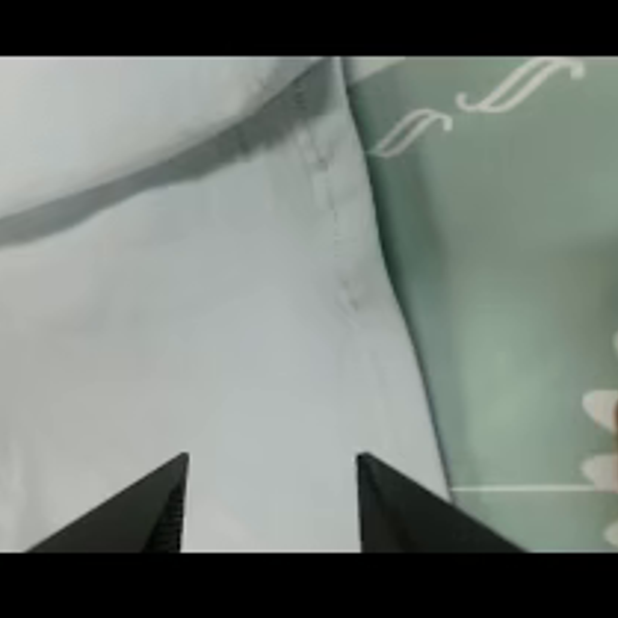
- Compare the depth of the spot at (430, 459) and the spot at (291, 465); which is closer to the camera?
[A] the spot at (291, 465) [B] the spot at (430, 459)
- B
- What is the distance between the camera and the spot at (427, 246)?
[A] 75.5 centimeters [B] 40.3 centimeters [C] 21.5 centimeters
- C
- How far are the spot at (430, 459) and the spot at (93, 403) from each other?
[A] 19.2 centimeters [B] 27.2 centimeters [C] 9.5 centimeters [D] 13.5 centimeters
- A
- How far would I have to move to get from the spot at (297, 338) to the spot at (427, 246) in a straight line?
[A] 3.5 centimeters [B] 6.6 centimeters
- B
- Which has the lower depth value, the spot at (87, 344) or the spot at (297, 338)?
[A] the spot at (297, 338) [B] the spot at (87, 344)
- A
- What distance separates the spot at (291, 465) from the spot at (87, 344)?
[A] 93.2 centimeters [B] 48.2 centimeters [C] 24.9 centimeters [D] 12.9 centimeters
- D
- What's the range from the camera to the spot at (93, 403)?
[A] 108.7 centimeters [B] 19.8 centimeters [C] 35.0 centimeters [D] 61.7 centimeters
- C
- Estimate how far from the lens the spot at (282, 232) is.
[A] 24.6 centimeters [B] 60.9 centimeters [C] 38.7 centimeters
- A
